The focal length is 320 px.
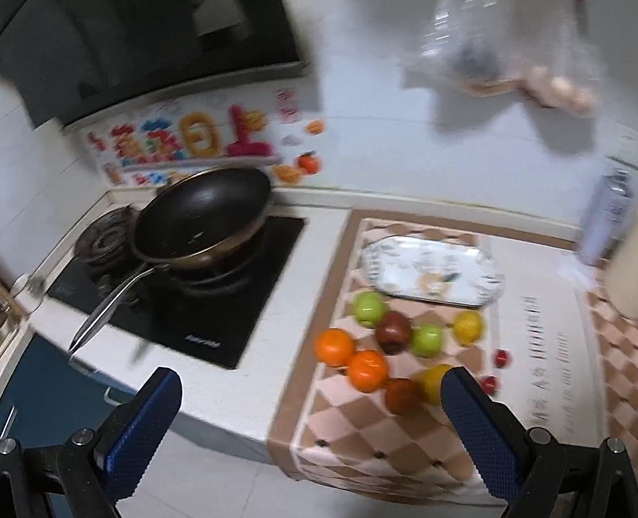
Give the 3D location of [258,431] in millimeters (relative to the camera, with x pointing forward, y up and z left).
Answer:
(409, -254, 89)

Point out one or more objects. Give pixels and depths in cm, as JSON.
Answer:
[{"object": "yellow lemon", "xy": [468, 326], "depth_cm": 45.7}, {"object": "empty patterned plate", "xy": [431, 271], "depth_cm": 59.4}, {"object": "brown fruit", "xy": [402, 395], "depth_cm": 38.5}, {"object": "dark red apple", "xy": [394, 331], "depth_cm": 45.3}, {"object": "black pan", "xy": [201, 219], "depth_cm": 69.2}]

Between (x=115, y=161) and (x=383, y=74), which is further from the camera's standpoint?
(x=115, y=161)

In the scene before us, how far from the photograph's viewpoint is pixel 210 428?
45.5 centimetres

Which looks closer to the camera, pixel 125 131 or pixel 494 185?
pixel 494 185

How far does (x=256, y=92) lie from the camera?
0.624 m

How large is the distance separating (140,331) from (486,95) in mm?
814

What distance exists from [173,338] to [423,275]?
49.5cm

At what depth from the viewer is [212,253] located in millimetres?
501

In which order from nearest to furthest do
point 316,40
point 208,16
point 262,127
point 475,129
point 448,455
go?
point 448,455
point 208,16
point 316,40
point 475,129
point 262,127

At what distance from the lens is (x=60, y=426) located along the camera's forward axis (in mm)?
745

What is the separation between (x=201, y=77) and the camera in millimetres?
534

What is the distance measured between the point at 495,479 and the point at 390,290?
0.502 metres

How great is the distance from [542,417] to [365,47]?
2.353ft

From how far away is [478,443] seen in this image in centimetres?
7.8

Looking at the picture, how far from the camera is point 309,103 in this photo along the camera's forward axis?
24.38 inches

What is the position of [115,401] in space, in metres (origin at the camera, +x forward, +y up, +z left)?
(0.562, -0.324, 0.471)

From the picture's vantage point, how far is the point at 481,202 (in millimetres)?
669
